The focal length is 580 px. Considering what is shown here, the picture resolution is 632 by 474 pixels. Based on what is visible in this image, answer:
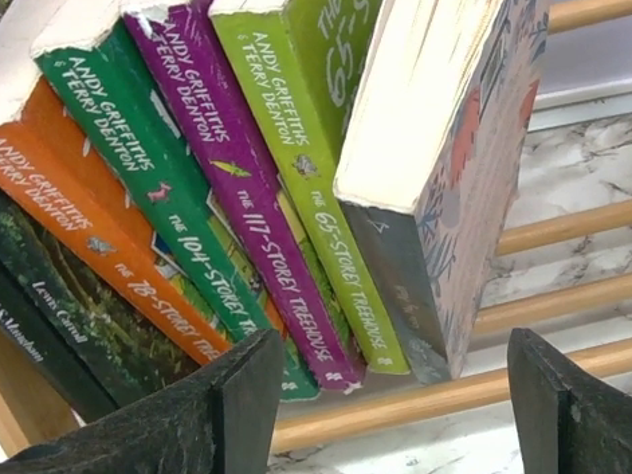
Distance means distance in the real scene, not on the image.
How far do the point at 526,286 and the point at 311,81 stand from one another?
0.806ft

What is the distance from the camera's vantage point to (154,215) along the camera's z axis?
0.704 ft

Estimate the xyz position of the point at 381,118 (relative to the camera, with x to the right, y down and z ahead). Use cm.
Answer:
(1.8, -3.2, 15.9)

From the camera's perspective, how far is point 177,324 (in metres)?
0.25

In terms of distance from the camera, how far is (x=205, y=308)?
0.25 metres

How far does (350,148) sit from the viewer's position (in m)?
0.16

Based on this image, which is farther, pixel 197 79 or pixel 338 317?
pixel 338 317

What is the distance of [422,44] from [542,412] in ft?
0.35

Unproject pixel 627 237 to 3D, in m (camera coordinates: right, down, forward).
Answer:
(0.205, -0.001, 0.357)

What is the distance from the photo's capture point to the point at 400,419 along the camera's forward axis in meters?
0.26

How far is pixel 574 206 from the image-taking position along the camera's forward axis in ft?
1.24

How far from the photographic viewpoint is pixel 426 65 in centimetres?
16.1

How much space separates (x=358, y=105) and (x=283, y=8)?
0.102ft

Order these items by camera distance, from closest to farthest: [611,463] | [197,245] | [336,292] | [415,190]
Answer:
[611,463]
[415,190]
[197,245]
[336,292]

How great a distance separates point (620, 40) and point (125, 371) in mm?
382

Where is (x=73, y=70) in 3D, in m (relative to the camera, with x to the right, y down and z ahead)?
(-0.066, -0.046, 0.177)

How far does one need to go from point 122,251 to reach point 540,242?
23.4cm

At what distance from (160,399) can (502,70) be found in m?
0.15

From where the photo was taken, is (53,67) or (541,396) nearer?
(541,396)

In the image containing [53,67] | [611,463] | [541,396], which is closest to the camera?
[611,463]

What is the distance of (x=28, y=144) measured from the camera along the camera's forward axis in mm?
178

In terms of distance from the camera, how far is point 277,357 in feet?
0.48

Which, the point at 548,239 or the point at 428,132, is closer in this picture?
the point at 428,132
